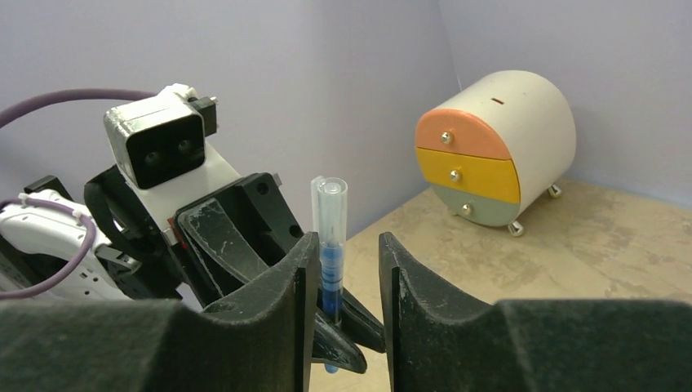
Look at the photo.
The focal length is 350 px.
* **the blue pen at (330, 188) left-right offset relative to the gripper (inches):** left 0.3
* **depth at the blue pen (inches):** 5.1
